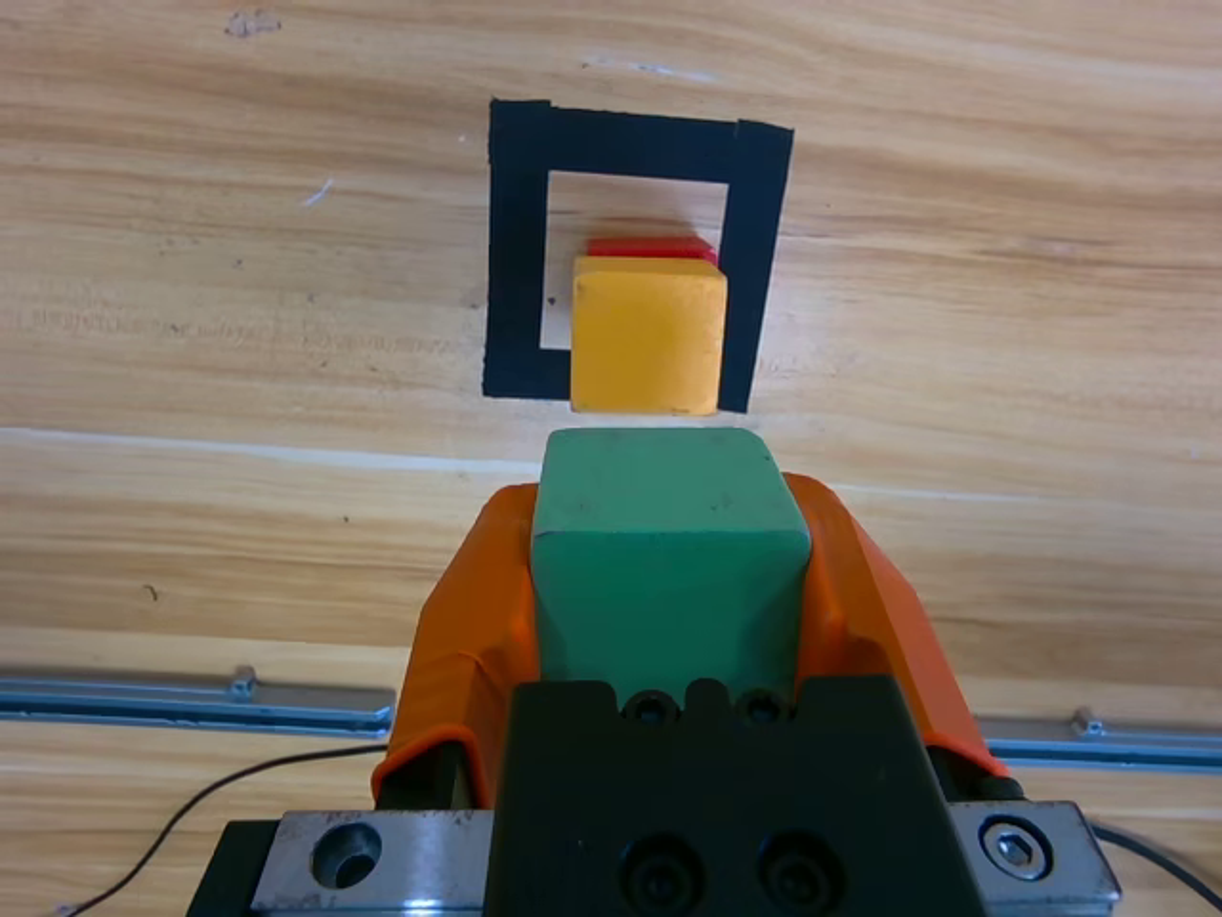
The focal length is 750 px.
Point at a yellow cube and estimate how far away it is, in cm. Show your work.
Pixel: (646, 314)
Opposite edges: (573, 333), (722, 337)
Apparent size = √((722 − 573)² + (337 − 333)²) = 149 px
Actual size ≈ 3.9 cm
Distance = focal length × actual size ÷ apparent size = 750 × 3.9 ÷ 149 = 19.6 cm
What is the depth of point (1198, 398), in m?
0.297
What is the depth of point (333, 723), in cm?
32.8
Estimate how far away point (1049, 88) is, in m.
0.251
